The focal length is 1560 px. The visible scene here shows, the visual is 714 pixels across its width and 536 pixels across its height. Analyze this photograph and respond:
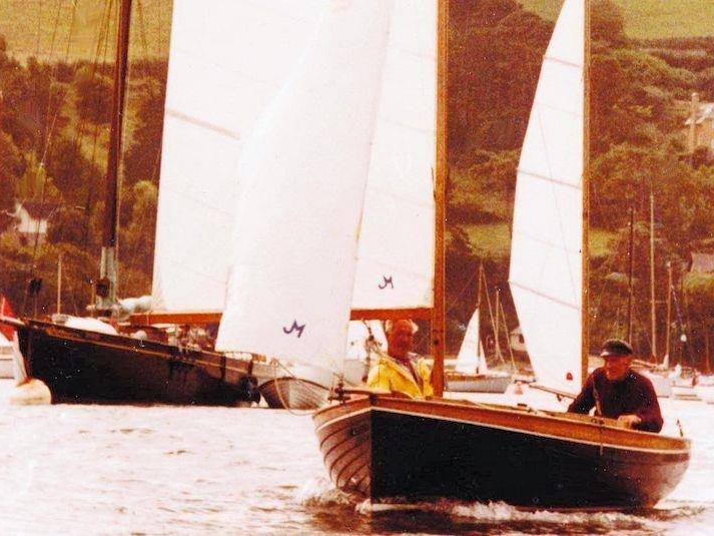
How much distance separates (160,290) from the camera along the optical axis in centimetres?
3813

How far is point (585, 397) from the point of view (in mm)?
17964

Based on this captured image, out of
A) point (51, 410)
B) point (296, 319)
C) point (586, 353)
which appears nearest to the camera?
point (296, 319)

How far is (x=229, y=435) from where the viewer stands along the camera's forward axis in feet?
103

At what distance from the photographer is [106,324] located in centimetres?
4149

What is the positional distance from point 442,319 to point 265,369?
27466 mm

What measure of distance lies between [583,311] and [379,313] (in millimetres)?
9691

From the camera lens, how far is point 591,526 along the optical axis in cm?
1701

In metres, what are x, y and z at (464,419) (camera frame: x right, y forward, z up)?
(1.12, 16.26, -1.58)

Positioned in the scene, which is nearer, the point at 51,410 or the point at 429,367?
the point at 429,367

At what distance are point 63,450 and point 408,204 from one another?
10.3m

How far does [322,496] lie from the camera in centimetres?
1911

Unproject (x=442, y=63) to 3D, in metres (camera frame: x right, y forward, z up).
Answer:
(1.04, 18.98, 2.49)

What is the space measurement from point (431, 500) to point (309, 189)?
366cm

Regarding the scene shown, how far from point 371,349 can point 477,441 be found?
187cm

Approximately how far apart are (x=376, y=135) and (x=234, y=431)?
14099 mm

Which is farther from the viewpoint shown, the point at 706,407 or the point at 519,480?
the point at 706,407

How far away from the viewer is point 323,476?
22270 mm

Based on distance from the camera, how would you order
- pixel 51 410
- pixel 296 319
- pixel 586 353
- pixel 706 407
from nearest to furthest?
pixel 296 319
pixel 586 353
pixel 51 410
pixel 706 407

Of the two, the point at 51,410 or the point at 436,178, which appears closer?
the point at 436,178

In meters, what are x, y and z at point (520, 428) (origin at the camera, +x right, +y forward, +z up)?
(1.72, 16.41, -1.69)

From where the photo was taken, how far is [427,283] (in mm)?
18541

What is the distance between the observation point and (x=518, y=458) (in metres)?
16.6
